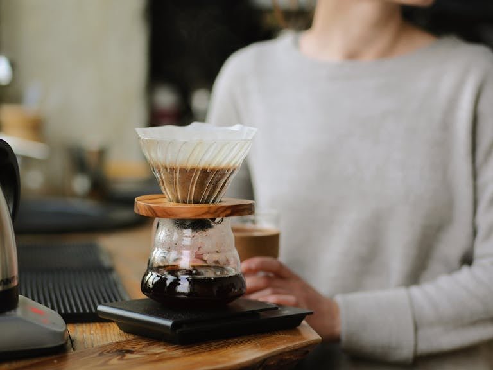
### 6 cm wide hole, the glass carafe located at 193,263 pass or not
No.

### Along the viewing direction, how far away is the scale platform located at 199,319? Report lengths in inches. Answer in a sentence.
The scale platform located at 199,319 has a depth from the camera of 38.1 in.

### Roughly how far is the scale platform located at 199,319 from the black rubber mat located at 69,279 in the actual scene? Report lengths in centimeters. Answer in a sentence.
Between the scale platform located at 199,319 and the black rubber mat located at 69,279, the distance is 34.5 cm.

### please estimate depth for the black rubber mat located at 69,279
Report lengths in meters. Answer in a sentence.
Measured from the camera, the black rubber mat located at 69,279 is 1.263 m away.

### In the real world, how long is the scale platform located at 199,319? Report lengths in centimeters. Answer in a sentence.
The maximum extent of the scale platform located at 199,319 is roughly 21.1 cm.

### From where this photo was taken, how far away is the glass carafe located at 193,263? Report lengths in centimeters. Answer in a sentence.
Seen from the camera, the glass carafe located at 193,263 lies at a depth of 98.3 cm.

